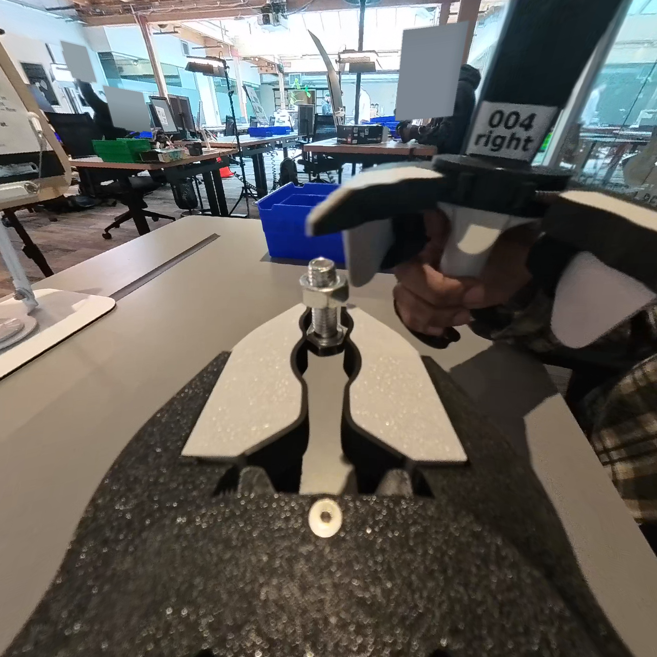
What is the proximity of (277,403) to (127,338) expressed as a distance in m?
0.36

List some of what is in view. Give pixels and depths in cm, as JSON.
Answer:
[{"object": "hex nut", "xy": [324, 292], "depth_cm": 9.4}, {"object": "silver bolt", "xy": [324, 320], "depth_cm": 10.4}, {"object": "grey table", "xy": [106, 373], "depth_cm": 29.7}, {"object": "blue bin", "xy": [295, 227], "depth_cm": 49.5}]

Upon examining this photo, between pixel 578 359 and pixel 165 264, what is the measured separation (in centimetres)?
67.0

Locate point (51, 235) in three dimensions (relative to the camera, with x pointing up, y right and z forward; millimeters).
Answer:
(937, -2809, 2792)

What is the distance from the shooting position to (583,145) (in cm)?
308.8

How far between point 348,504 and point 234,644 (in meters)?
0.02

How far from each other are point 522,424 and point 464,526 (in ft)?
0.84

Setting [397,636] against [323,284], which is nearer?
[397,636]

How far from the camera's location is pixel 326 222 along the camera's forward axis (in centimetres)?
10.7

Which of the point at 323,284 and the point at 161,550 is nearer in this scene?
the point at 161,550

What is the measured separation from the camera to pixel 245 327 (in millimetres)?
366

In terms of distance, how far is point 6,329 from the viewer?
338 mm

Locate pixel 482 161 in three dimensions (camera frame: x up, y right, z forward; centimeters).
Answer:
(9.8, 9.0, 16.1)

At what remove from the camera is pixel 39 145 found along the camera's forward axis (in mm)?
328

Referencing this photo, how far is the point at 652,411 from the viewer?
0.766ft

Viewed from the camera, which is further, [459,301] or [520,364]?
[520,364]

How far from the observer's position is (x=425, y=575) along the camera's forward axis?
43mm

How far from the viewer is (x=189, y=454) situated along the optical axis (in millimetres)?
63
